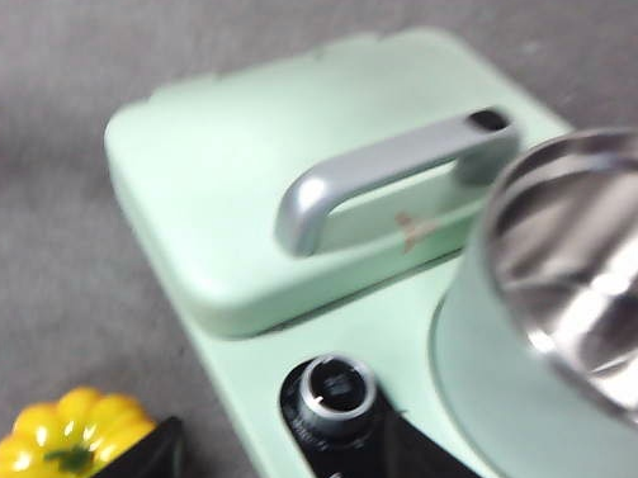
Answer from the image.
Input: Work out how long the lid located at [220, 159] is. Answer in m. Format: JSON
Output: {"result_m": 0.253}
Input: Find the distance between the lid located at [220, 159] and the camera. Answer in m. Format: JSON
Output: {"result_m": 0.316}
